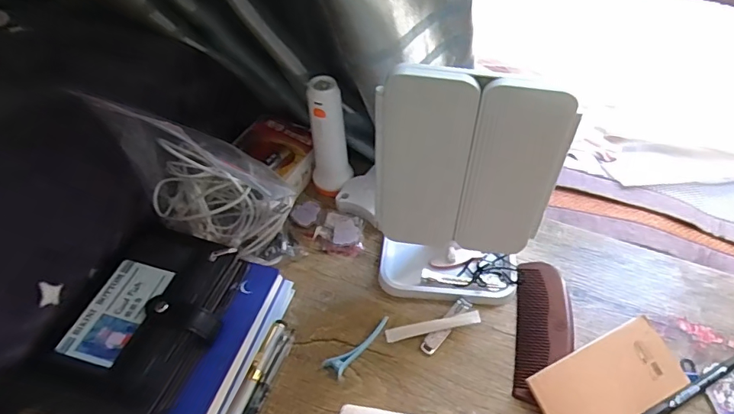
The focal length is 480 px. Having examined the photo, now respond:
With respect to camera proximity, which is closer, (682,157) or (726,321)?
(726,321)

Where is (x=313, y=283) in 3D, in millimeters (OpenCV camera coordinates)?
(-53, 79, 497)

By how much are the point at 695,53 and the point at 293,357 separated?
1013 millimetres

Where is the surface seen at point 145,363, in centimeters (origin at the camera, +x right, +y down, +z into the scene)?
(-16.6, 11.9, 37.8)

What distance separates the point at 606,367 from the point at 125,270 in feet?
1.406

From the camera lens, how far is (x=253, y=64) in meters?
0.529

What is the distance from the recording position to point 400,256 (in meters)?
0.507

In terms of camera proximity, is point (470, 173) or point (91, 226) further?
point (91, 226)

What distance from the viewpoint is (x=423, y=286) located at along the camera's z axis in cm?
48.7

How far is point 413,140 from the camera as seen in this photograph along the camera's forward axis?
0.361 m

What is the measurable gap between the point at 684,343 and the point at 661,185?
0.412 meters

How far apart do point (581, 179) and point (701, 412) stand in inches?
16.98

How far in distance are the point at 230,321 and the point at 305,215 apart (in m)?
0.157

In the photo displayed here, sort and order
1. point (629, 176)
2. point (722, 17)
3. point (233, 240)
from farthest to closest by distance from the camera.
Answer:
point (722, 17) → point (629, 176) → point (233, 240)

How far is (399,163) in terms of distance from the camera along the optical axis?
1.242 ft

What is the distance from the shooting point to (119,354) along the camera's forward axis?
0.386 meters

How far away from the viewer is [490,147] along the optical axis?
0.355 meters

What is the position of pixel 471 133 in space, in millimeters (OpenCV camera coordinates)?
(77, -54, 349)

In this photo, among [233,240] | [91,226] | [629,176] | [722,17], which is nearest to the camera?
[91,226]

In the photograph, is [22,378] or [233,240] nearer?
[22,378]

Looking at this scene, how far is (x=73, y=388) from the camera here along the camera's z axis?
1.216 feet

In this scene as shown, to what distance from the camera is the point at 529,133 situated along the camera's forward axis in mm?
342

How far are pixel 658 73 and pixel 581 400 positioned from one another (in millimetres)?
858
